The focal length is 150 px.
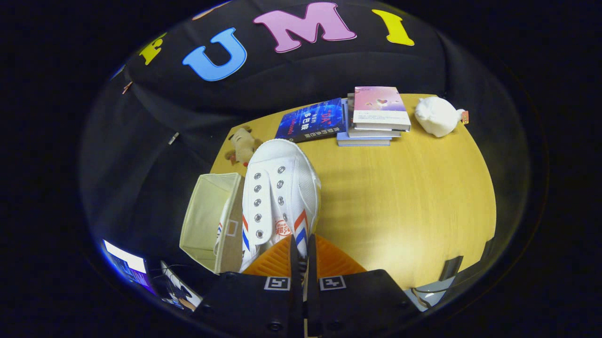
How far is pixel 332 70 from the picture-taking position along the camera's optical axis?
52.5 cm

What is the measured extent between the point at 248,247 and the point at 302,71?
73.8cm

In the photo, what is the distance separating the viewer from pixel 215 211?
44.3cm

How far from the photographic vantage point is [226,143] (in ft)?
2.671

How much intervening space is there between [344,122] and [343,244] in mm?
396

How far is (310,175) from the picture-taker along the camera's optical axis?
0.160 m

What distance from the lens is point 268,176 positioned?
16.2 centimetres

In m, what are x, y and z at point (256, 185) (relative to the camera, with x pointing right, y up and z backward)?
(-0.051, -0.013, -0.158)

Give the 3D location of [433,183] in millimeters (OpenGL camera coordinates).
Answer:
(338, -26, -300)

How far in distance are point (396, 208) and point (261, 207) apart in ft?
1.055

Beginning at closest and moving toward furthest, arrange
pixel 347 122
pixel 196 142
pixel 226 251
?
pixel 226 251, pixel 347 122, pixel 196 142

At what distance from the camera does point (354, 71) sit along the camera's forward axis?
51.1 centimetres

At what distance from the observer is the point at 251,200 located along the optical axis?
0.494 feet

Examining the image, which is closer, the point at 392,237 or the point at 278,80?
the point at 392,237

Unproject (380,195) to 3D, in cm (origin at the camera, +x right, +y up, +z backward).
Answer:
(19.0, -6.0, -35.1)

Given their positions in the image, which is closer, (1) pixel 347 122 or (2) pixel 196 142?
(1) pixel 347 122

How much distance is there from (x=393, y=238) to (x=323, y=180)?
0.858ft

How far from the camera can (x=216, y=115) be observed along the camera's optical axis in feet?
2.667

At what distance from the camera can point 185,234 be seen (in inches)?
12.52

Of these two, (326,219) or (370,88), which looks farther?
(370,88)

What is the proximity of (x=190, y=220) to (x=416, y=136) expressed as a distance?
75.9cm

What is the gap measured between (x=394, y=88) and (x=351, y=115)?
0.788ft

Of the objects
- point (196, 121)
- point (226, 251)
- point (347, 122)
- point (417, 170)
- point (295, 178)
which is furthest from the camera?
point (196, 121)
